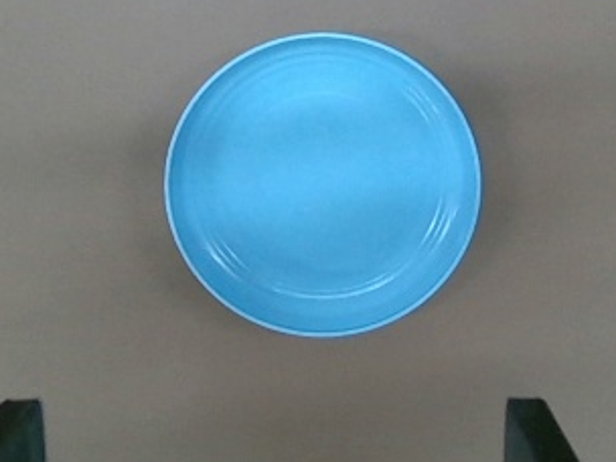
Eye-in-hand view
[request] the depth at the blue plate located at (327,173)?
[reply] 0.508 meters
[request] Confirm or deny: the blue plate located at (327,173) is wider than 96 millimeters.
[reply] Yes
